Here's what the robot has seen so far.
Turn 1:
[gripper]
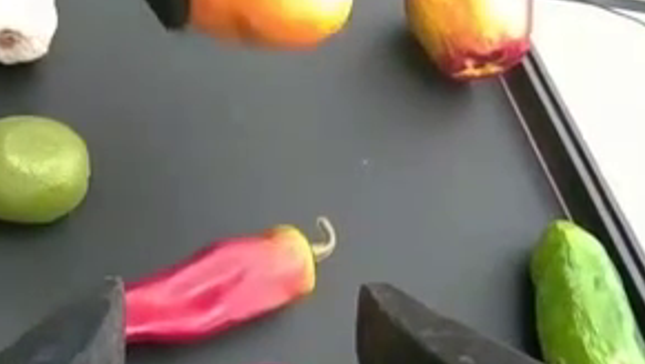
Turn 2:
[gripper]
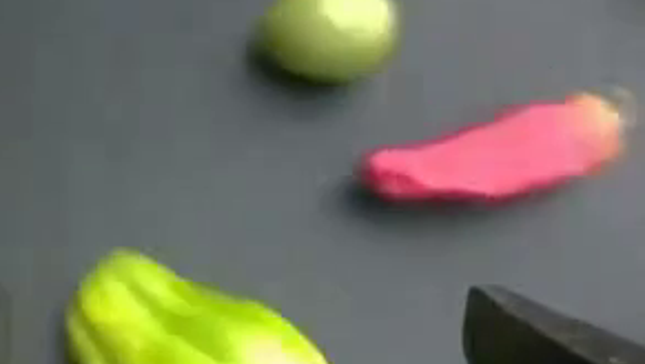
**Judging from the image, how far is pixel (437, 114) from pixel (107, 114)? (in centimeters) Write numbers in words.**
sixteen centimetres

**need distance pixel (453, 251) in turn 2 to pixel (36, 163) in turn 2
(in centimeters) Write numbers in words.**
nineteen centimetres

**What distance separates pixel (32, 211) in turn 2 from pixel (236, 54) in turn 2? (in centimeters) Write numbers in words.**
twelve centimetres

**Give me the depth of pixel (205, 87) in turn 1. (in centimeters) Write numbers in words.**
forty-one centimetres

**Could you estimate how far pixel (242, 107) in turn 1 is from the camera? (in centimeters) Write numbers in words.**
forty-one centimetres

